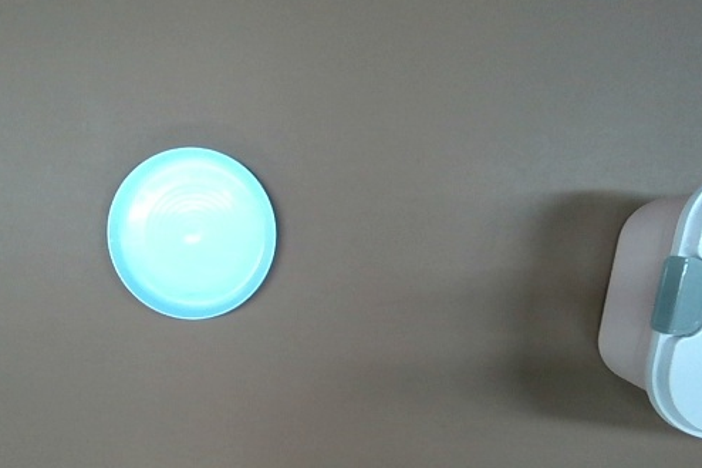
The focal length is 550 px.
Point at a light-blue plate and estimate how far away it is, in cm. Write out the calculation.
Location: (191, 219)
Edges: (191, 148), (191, 319)
Size in pixels = 319 - 148 = 171 px
Real size ≈ 18.4 cm
Depth = focal length * real size / size in pixels = 550 * 18.4 / 171 = 59.2 cm
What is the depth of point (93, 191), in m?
0.612
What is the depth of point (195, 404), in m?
0.642
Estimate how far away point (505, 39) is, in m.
0.571
